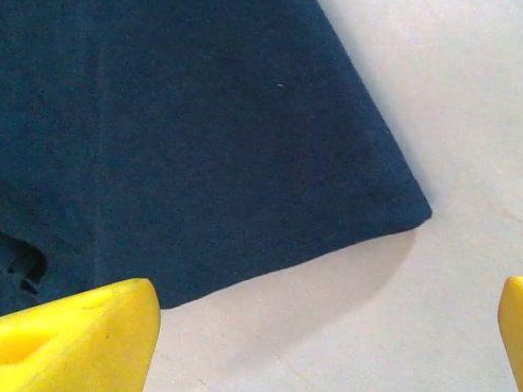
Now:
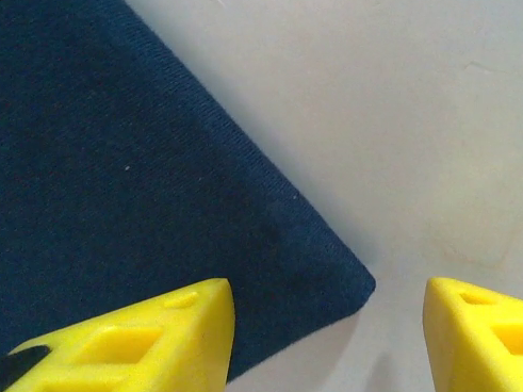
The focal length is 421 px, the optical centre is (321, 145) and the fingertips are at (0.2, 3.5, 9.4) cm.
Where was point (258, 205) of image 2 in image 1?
[360, 129]
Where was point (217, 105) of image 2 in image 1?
[347, 56]
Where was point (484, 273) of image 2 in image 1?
[519, 228]
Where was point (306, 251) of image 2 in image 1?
[386, 171]
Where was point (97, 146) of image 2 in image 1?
[265, 66]
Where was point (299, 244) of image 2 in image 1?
[382, 164]
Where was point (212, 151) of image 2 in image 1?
[338, 84]
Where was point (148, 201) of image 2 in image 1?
[287, 111]
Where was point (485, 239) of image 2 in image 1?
out of view
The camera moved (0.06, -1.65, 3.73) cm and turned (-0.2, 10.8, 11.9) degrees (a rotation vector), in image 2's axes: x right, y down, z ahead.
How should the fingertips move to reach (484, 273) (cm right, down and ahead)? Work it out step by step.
Match in image 1: (519, 228)
Lens distortion: small
Without the rotation = (519, 228) rotated by (0.2, -10.8, -11.9) degrees = (441, 189)
Disparity in y = 189 - 273 = -84 px
Pixels from centre = 189 - 145 = 44 px
Depth = (focal length × move down - pixels from centre × move ahead) / disparity = (421 × (-1.65) - 44 × 3.73) / (-84) = (-694.65 - 164.12) / (-84) = -858.77 / (-84) = 10.2 cm
Right of the camera = (x - centre x) × depth / focal length = (484 - 321) × 10.2 / 421 = 3.9 cm
Down from the camera = (y - centre y) × depth / focal length = (273 - 145) × 10.2 / 421 = 3.1 cm
Offset = (right, down, depth) - fingertips = (3.9, 3.1, 10.2) - (0.2, 3.5, 9.4) = (3.7, -0.4, 0.8) cm
Between the fingers? maybe
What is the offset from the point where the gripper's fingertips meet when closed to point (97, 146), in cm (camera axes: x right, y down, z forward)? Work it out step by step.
Match in image 1: (265, 66)
Lens distortion: small
Without the rotation = (265, 66) rotated by (0.2, -10.8, -11.9) degrees = (165, 83)
Disparity in x = 165 - 97 = 68 px
Pixels from centre = 165 - 321 = -156 px
Depth = (focal length × move right - pixels from centre × move ahead) / disparity = (421 × 0.06 - (-156) × 3.73) / 68 = (25.26 - (-581.88)) / 68 = 607.14 / 68 = 8.9 cm
Right of the camera = (x - centre x) × depth / focal length = (97 - 321) × 8.9 / 421 = -4.7 cm
Down from the camera = (y - centre y) × depth / focal length = (146 - 145) × 8.9 / 421 = 0.0 cm
Offset = (right, down, depth) - fingertips = (-4.7, 0.0, 8.9) - (0.2, 3.5, 9.4) = (-4.9, -3.5, -0.5) cm
Between the fingers? no
